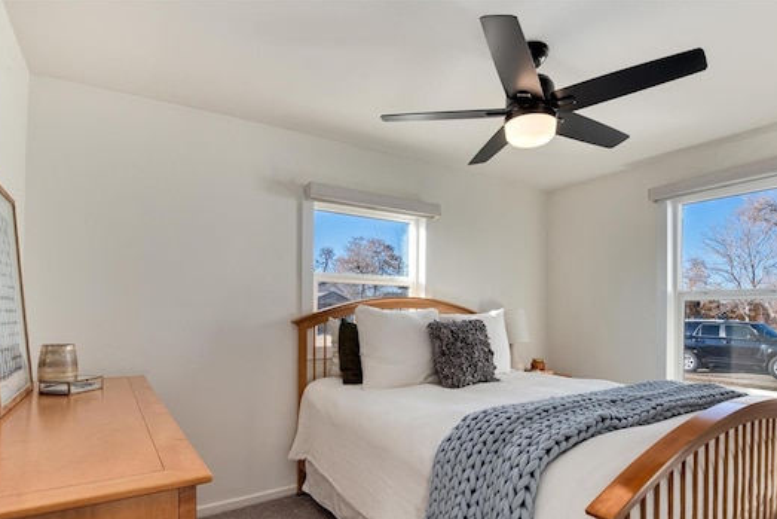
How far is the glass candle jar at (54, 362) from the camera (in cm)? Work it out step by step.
Edges: (37, 364), (78, 364)
Actual size ≈ 16.2 cm
Size in the image = 78 - 37 = 41 px
Focal length ≈ 460 px
Distance from the camera = focal length × actual size / size in the image = 460 × 16.2 / 41 = 181.8 cm
